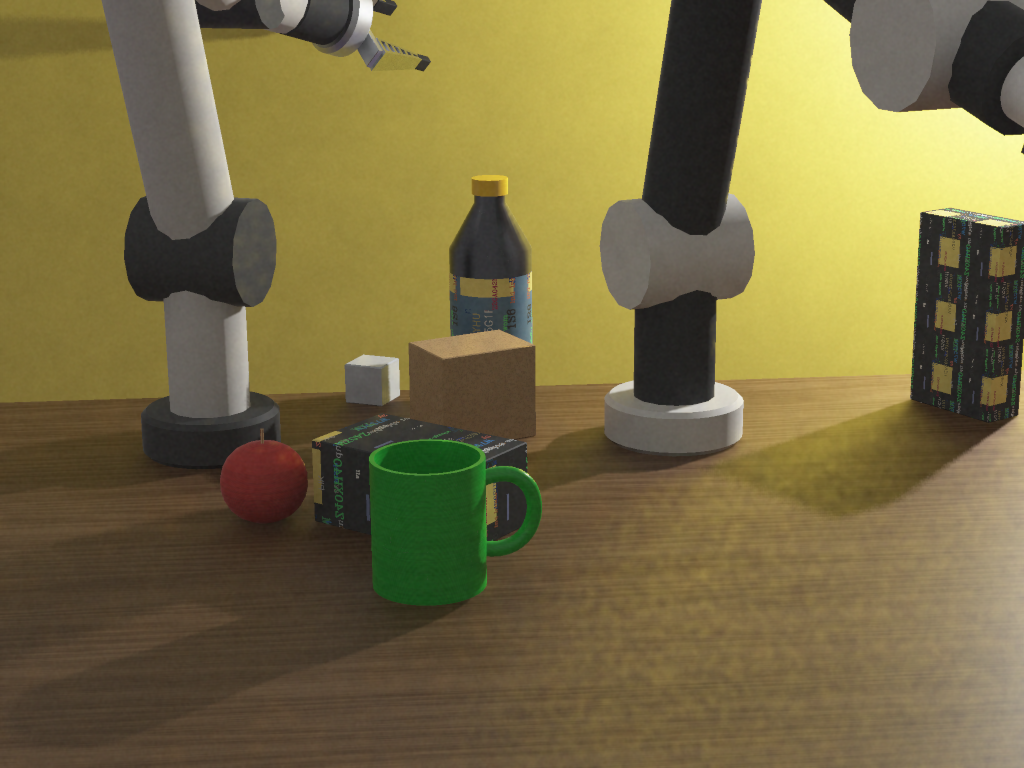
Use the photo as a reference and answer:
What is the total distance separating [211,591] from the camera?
3.733 feet

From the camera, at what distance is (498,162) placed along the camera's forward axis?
1.890 m

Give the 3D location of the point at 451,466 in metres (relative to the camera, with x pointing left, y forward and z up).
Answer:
(0.039, 1.158, -0.053)

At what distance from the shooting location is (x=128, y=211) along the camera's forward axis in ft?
6.133

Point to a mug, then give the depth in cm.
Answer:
(438,520), 109.9 cm

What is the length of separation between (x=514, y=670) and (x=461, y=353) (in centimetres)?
42.5

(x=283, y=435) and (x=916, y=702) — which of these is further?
(x=283, y=435)

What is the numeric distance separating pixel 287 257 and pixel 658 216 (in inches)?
25.17

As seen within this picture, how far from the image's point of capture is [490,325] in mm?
1485

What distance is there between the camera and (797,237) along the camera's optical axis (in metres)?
1.940

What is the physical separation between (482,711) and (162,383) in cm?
102.9

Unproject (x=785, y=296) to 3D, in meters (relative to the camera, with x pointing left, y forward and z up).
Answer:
(-0.296, 1.957, 0.095)

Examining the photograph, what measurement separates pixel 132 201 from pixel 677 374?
0.724 m

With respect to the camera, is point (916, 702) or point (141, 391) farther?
point (141, 391)

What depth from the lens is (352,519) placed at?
4.063 feet

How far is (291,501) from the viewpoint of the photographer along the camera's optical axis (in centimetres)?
123.9

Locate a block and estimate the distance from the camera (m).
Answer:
[372, 380], 1.527 m

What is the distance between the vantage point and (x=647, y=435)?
139.2cm

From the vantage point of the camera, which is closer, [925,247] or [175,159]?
[175,159]
